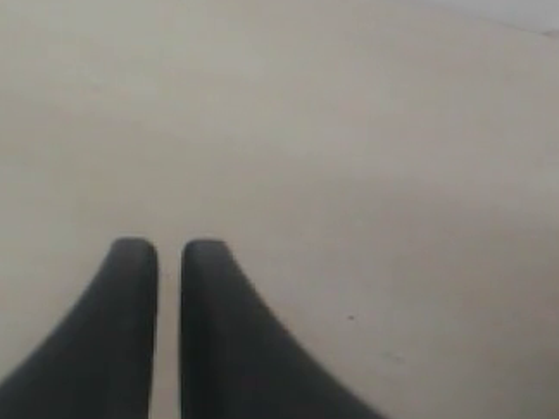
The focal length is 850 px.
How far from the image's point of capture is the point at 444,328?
1.346 feet

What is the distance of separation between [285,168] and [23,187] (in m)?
0.146

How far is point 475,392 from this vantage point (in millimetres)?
386

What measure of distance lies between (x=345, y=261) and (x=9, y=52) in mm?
220

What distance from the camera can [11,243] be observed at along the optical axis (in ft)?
1.170

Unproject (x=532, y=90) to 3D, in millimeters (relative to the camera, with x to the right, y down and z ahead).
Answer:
(184, -88, 644)

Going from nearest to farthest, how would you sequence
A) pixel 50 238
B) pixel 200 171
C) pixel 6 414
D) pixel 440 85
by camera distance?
pixel 6 414, pixel 50 238, pixel 200 171, pixel 440 85

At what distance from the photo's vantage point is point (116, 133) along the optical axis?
439mm

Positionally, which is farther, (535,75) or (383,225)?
(535,75)

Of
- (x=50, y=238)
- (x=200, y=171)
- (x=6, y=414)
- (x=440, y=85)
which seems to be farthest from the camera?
(x=440, y=85)

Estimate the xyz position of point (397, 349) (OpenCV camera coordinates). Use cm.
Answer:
(5.0, 5.9, 38.9)

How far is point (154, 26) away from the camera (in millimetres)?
540

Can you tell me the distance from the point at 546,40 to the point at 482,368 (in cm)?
40.9

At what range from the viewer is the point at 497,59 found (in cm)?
66.7

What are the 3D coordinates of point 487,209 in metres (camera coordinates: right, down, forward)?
(0.116, -0.001, 0.500)

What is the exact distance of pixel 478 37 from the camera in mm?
689

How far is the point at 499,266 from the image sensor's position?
1.519 ft

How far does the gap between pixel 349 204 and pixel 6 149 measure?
0.181m

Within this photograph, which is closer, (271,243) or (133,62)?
(271,243)

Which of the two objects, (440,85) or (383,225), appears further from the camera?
(440,85)

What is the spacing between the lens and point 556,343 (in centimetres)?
43.0

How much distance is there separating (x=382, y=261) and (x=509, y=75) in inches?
11.04

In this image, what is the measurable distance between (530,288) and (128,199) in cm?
20.8
